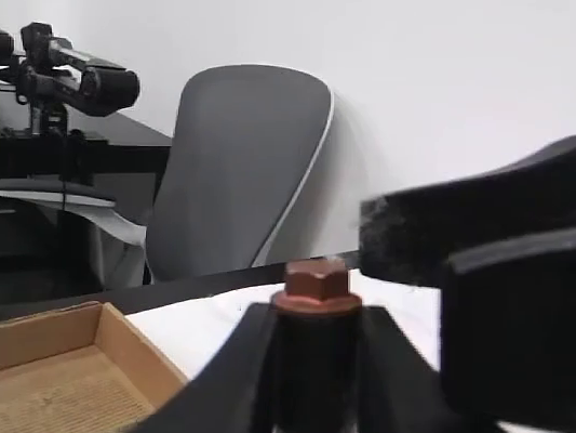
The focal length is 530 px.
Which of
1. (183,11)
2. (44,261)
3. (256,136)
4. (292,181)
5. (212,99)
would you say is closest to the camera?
(292,181)

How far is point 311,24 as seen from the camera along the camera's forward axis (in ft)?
3.294

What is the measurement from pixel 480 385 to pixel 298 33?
1037 millimetres

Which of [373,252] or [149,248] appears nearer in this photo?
[373,252]

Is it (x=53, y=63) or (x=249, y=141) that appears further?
(x=53, y=63)

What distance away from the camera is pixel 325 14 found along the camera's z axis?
0.969 meters

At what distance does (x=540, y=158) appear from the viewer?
0.142 meters

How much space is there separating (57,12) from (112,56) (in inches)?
20.27

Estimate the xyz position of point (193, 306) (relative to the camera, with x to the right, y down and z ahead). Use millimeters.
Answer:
(-104, 100, 603)

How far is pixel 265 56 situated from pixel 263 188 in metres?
0.322

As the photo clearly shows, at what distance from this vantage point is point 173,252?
1.225 metres

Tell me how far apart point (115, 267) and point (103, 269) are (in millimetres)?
124

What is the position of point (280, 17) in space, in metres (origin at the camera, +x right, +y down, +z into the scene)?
(-0.015, -0.402, 1.075)

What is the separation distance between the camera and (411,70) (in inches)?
32.84

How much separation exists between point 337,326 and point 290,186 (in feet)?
2.757

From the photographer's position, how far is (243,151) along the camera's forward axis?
107.2 cm

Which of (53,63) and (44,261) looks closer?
(53,63)

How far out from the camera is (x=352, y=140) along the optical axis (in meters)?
0.955

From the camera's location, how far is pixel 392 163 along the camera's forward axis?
0.886 m

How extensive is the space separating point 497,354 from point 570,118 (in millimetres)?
682

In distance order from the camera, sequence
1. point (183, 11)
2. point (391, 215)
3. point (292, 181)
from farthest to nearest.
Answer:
point (183, 11) > point (292, 181) > point (391, 215)

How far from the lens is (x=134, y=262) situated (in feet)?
6.005

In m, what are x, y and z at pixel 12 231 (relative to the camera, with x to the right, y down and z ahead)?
(-1.214, 0.063, 2.435)
